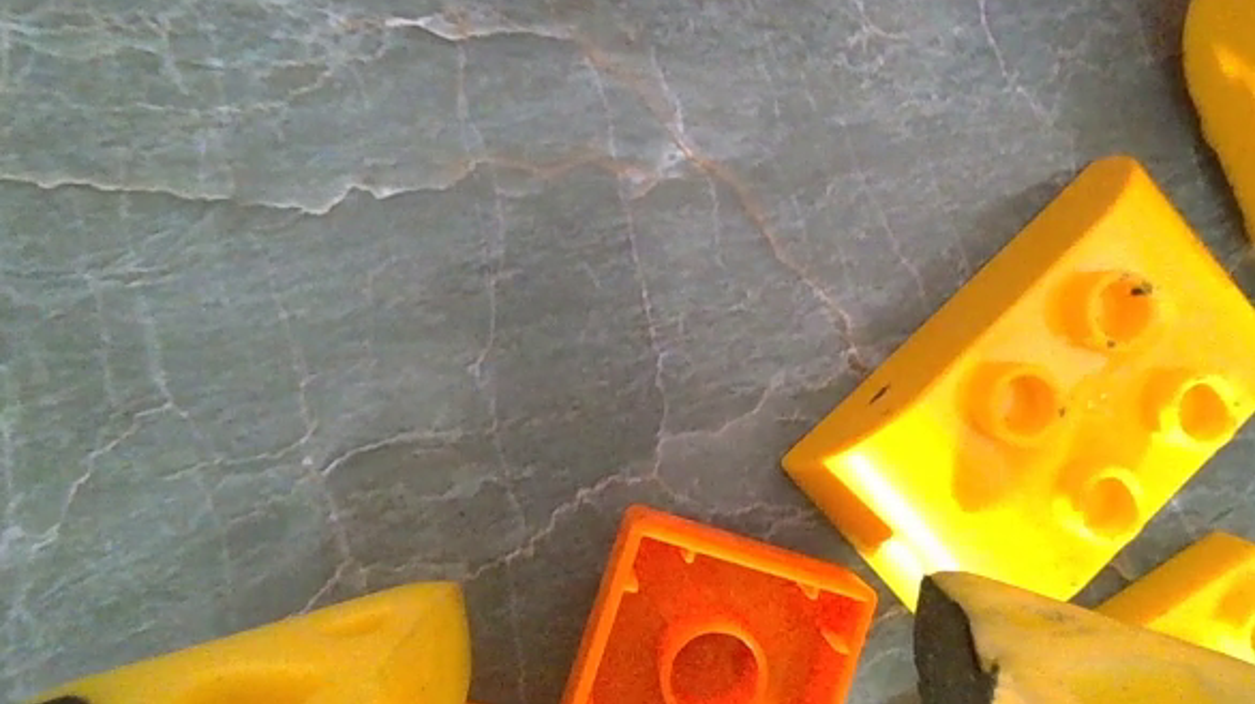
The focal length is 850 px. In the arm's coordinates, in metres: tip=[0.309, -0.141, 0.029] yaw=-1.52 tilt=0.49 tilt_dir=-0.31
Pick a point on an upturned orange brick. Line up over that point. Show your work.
Upturned orange brick: pixel (720, 660)
Spot straight below the gripper: (675, 598)
Offset right in the picture ≈ 0.007 m
Offset up in the picture ≈ -0.008 m
Picture right, in the arm's axes = (cos(yaw), sin(yaw)) = (cos(-1.52), sin(-1.52)) = (0.051, -0.999)
Picture up, in the arm's axes = (-sin(yaw), cos(yaw)) = (0.999, 0.051)
Move = offset right · picture right + offset up · picture up = 0.007 · (0.051, -0.999) + (-0.008) · (0.999, 0.051) = (-0.008, -0.007) m
New position = tip + move = (0.309, -0.141) + (-0.008, -0.007) = (0.301, -0.148) m
Length of the move = √((-0.008)² + (-0.007)²) = 0.011 m
Lined up already (within 0.02 m)? 0.011 < 0.02, so yes
